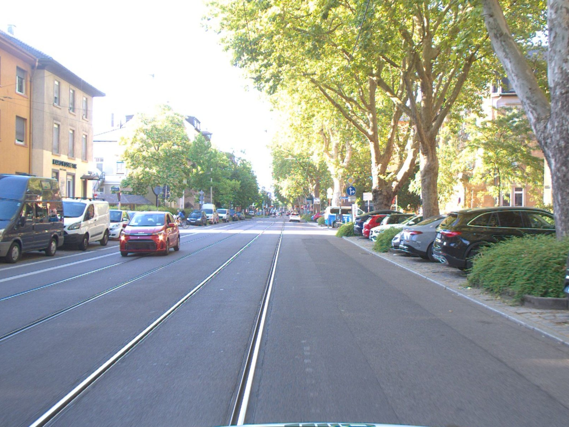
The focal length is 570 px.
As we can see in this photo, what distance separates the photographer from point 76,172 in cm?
4105

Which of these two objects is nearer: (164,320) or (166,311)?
(164,320)

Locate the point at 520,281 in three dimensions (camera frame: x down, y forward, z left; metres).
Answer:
(1.17, 10.17, -4.21)

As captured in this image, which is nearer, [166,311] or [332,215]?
[166,311]

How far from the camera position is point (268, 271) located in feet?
49.5

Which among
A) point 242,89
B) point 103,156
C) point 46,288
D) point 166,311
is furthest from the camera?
point 103,156

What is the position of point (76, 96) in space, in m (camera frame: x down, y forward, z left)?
(-7.82, 40.76, 14.60)

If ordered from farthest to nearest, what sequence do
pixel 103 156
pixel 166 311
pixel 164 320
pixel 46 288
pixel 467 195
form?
1. pixel 103 156
2. pixel 467 195
3. pixel 46 288
4. pixel 166 311
5. pixel 164 320

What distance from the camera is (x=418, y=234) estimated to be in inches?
709

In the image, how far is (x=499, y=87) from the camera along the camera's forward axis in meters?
53.0

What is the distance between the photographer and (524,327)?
326 inches

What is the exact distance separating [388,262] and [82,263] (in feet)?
32.3

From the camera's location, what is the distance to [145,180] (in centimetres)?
6626

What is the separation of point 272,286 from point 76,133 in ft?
108

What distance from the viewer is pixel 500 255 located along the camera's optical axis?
11427 mm

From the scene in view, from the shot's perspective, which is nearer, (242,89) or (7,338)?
(7,338)

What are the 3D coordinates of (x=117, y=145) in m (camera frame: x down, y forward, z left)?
(-7.94, 71.26, 20.55)

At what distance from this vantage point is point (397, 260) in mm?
19341

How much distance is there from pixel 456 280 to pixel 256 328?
710 centimetres

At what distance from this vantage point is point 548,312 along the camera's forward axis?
8997 mm

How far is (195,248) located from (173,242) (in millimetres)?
3030

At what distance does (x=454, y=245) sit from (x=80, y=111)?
34370 mm

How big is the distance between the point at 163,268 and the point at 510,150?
3655 centimetres
